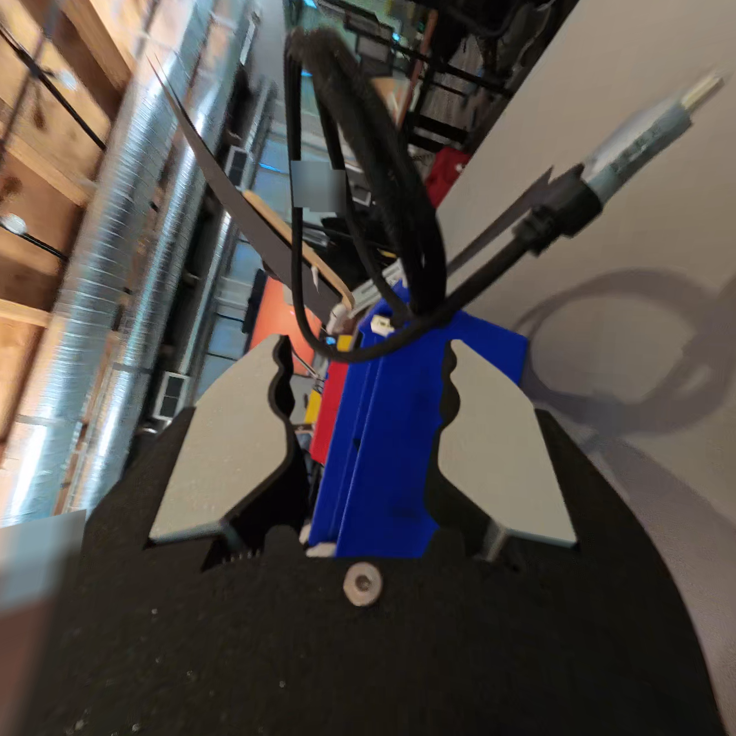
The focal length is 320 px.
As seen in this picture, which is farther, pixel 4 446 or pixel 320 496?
pixel 4 446

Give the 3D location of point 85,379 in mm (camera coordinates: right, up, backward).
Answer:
(-2535, -98, -2850)

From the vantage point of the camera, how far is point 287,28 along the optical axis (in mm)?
4579

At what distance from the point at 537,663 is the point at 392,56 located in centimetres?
352.5

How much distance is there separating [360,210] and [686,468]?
6.757 feet

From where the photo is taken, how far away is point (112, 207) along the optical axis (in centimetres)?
277.9

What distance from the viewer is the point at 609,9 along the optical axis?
0.22 metres

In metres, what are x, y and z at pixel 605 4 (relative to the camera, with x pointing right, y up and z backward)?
(0.173, 0.264, -0.226)

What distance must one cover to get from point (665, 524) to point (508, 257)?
0.12 meters

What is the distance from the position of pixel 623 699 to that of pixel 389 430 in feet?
0.55

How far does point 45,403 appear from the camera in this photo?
258.8cm

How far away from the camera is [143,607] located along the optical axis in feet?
0.16

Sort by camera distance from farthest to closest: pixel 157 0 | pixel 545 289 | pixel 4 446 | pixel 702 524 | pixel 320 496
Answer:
pixel 157 0, pixel 4 446, pixel 320 496, pixel 545 289, pixel 702 524

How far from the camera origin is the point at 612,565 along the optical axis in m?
0.06

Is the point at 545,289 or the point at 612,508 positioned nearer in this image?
the point at 612,508

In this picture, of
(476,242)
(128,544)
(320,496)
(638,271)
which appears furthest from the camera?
(320,496)

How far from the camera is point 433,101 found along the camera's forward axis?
4462mm

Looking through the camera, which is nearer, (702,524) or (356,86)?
(356,86)

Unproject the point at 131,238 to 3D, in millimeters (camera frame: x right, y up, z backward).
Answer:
(-2273, 1251, -3041)

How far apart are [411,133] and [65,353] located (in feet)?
11.19

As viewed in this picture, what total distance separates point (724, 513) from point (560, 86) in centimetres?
32.4

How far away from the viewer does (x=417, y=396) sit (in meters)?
0.21

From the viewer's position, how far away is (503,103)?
2180 mm
